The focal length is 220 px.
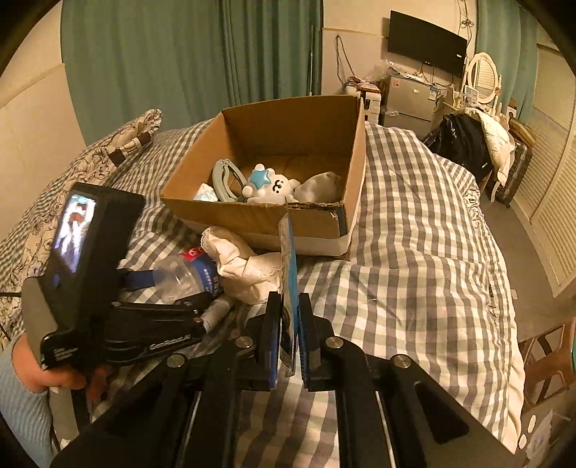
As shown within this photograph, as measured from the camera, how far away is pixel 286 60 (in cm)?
152.3

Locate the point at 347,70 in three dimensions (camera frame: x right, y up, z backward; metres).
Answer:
(0.515, 1.485, -1.455)

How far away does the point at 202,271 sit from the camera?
21.0cm

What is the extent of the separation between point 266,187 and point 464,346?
273 mm

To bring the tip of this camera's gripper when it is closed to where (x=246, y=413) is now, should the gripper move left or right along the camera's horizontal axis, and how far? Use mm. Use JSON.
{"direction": "left", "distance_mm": 29}

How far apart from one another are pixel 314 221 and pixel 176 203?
0.515 feet

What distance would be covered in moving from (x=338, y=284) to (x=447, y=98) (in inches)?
84.21

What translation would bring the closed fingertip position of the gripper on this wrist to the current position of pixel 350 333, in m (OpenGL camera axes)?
(0.046, -0.033, -0.022)

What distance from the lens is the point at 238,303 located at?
0.767 ft

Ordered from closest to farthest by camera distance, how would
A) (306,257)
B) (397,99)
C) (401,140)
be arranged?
(306,257) → (401,140) → (397,99)

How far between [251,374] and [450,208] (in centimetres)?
29.5

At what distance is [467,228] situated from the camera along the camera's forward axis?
0.222 metres

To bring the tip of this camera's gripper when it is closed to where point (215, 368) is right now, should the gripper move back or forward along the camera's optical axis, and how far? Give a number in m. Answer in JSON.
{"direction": "back", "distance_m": 0.071}

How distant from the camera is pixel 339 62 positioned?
141.6 centimetres

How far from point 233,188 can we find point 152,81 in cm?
128.9

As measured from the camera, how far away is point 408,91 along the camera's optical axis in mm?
1176

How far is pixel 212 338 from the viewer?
0.206m

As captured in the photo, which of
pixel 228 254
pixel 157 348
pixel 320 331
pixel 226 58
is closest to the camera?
pixel 320 331

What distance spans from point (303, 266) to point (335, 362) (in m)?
0.181

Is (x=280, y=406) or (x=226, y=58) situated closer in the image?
(x=280, y=406)

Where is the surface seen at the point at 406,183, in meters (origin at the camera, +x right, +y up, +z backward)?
(0.161, 0.079, -0.264)

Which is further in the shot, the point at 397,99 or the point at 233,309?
the point at 397,99

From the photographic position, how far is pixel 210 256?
219 millimetres

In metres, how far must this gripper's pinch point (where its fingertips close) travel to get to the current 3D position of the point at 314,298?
0.070

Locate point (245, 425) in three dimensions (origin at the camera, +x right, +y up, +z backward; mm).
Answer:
(-28, -122, -107)

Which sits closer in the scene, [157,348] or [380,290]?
[157,348]

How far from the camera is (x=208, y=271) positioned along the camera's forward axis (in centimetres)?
21.5
